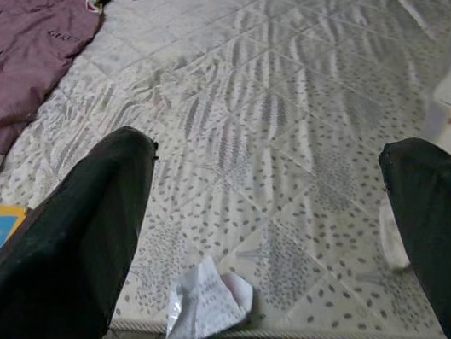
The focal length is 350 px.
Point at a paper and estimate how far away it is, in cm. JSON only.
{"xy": [211, 302], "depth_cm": 38.5}
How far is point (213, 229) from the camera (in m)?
0.469
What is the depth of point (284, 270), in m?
0.421
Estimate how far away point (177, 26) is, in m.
0.847
